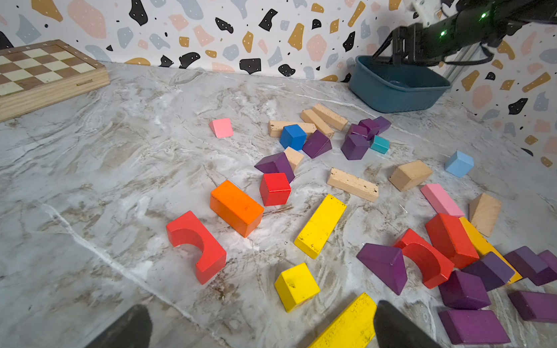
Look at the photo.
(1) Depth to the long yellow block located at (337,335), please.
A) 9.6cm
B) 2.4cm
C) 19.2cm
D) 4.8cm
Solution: C
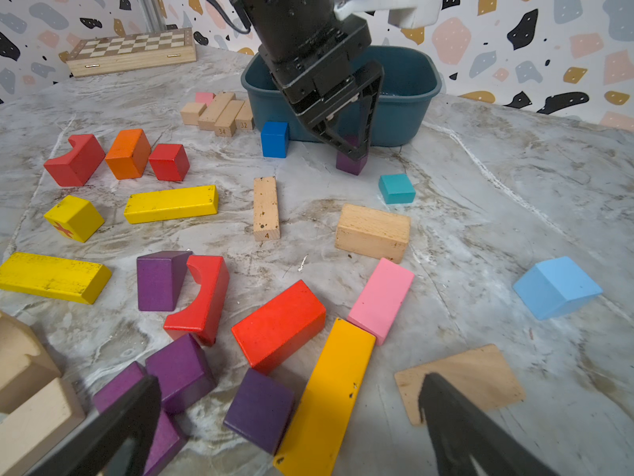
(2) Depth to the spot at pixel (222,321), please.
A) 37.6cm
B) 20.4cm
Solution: B
